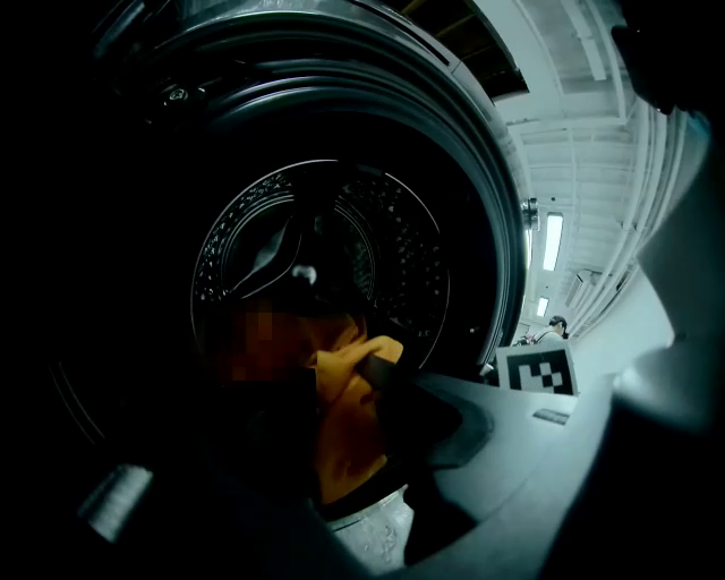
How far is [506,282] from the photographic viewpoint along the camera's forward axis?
191 millimetres

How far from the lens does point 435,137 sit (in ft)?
0.34

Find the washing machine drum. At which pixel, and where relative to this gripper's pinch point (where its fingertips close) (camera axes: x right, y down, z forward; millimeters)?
(341,228), offset (-66, -250, 436)

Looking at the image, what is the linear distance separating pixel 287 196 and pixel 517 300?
56.7 cm

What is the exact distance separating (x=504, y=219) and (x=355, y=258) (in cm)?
46.3

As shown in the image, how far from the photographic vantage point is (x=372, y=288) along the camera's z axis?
62.0cm

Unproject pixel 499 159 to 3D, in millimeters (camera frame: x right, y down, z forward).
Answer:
(159, -147, 134)

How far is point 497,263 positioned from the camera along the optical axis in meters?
0.17

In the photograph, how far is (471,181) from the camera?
130 millimetres

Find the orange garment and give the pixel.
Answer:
(341, 398)

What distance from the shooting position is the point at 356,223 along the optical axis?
1.796ft

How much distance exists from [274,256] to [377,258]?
32.8cm

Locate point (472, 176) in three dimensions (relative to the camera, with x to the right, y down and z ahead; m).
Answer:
(0.107, -0.106, 0.127)

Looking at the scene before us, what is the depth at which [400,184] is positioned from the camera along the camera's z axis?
18.7 centimetres

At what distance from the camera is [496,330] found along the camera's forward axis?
200mm
